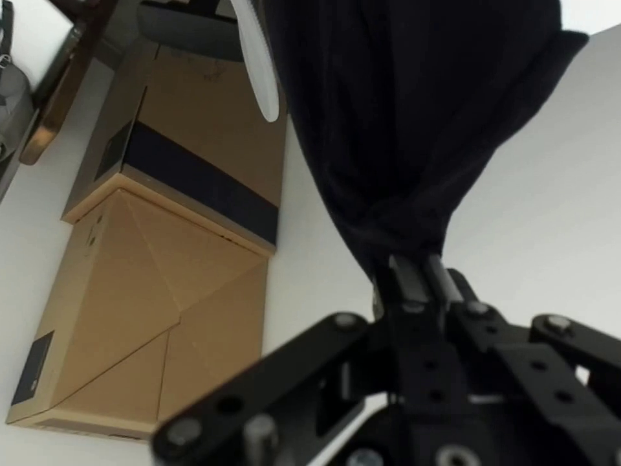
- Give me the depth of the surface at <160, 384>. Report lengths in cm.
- 108.2 cm
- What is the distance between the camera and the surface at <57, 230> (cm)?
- 130.9 cm
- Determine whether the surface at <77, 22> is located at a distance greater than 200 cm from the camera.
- no
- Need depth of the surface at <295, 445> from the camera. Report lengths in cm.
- 9.6 cm
